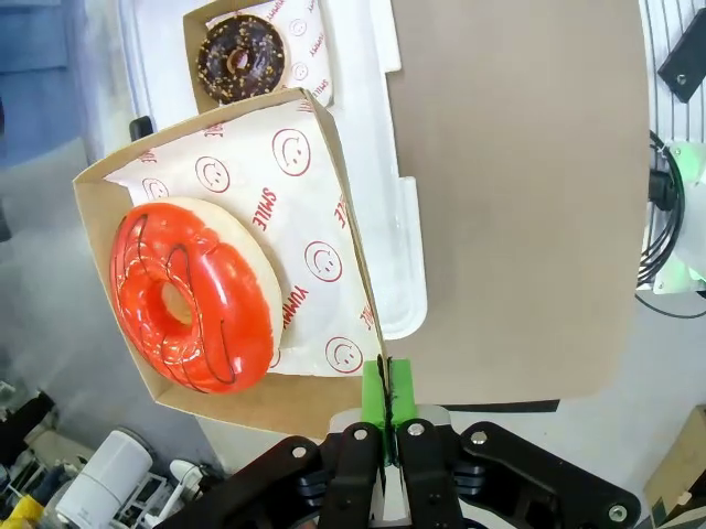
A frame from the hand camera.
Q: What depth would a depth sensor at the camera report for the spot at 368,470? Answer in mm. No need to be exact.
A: The camera is 88 mm from the spot at 368,470.
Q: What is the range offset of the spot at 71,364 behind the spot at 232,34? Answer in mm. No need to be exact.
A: 1955 mm, approximately.
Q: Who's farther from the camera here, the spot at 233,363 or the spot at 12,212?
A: Farther: the spot at 12,212
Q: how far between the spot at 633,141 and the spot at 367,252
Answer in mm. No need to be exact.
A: About 306 mm, straight-line.
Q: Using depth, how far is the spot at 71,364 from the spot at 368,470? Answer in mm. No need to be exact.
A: Best guess: 3021 mm.
